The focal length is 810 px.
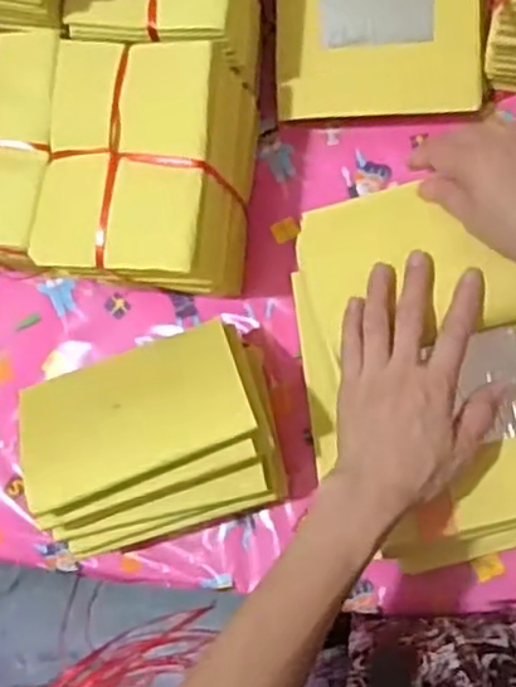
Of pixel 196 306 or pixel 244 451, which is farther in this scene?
pixel 196 306

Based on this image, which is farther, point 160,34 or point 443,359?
point 160,34

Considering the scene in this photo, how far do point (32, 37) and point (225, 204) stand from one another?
0.185 metres

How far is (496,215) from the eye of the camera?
0.495m

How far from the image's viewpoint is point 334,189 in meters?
0.683

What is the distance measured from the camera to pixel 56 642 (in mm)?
1424

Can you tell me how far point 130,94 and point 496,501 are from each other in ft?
1.240

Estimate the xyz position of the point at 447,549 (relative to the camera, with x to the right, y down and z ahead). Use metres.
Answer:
(0.140, 0.152, 0.598)

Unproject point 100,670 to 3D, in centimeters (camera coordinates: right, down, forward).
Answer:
(-27.4, 56.8, 143.3)

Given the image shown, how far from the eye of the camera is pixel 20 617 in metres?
1.450

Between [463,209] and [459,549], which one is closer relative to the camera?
[463,209]

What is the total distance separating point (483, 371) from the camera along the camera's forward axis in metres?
0.563

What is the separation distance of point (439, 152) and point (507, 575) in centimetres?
32.0

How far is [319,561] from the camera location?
452mm

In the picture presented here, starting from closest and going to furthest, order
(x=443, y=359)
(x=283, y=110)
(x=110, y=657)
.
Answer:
(x=443, y=359) < (x=283, y=110) < (x=110, y=657)

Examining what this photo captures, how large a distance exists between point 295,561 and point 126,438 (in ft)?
0.593

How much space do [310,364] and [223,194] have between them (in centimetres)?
14.7

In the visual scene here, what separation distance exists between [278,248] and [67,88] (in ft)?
0.691

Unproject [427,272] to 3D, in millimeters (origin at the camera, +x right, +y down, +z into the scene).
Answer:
(114, -48, 542)

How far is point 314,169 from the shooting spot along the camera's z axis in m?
0.688

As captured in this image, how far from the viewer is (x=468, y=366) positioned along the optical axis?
0.568 meters

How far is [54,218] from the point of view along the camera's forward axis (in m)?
0.585

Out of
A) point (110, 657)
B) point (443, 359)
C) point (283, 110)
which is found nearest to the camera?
point (443, 359)
